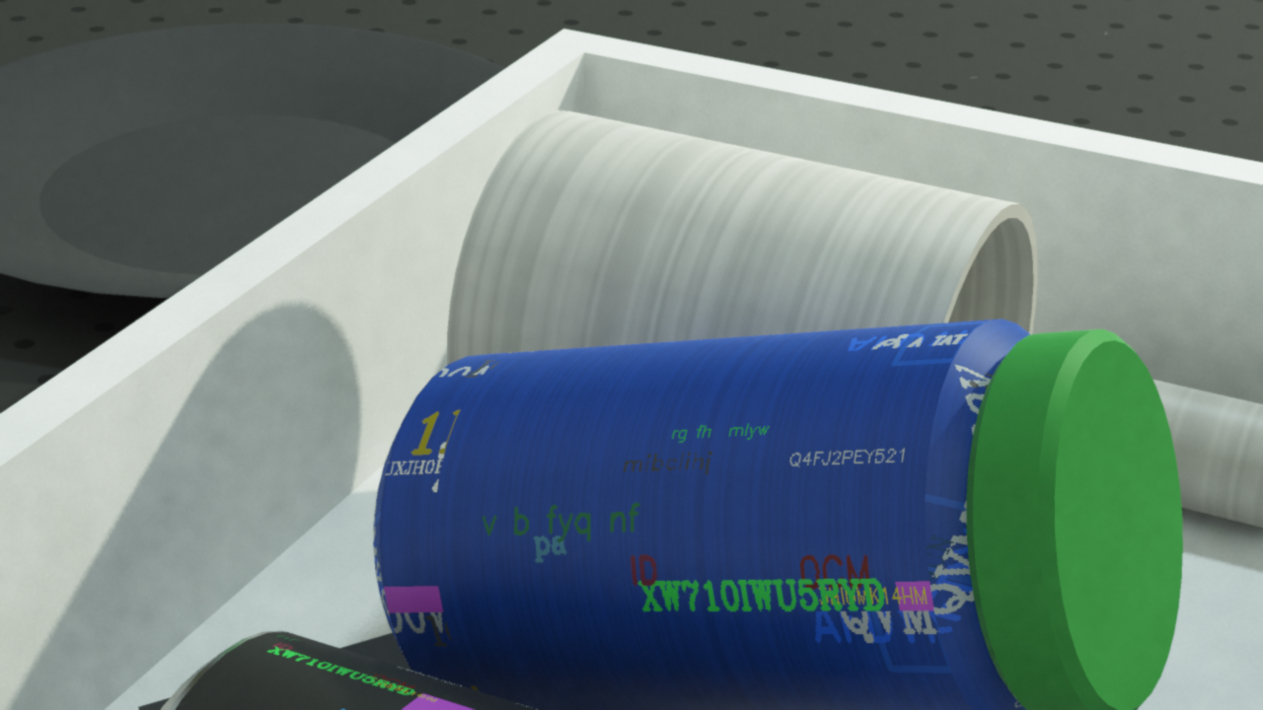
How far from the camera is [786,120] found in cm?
64.4

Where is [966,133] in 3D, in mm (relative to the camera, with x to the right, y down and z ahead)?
(85, -56, 622)

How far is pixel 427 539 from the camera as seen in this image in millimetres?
442

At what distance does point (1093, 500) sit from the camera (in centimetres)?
40.1

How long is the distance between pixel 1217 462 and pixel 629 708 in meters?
0.200

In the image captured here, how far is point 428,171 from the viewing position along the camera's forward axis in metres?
0.597

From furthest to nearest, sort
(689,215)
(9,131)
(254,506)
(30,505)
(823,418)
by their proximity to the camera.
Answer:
(9,131) > (254,506) > (689,215) > (30,505) > (823,418)

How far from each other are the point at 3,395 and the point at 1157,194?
0.301 metres

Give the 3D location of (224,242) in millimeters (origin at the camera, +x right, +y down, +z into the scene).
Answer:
(-119, -33, 718)

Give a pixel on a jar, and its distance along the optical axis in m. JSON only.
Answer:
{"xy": [789, 523], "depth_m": 0.405}

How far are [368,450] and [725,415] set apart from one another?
20.0 cm

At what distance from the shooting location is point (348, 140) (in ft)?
2.576

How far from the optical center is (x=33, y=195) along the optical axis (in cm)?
74.2

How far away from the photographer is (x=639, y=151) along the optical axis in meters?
0.539

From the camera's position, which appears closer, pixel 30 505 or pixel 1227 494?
pixel 30 505

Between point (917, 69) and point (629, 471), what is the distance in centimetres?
46.3

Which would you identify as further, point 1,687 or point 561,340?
point 561,340

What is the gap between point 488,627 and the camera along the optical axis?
43.9cm
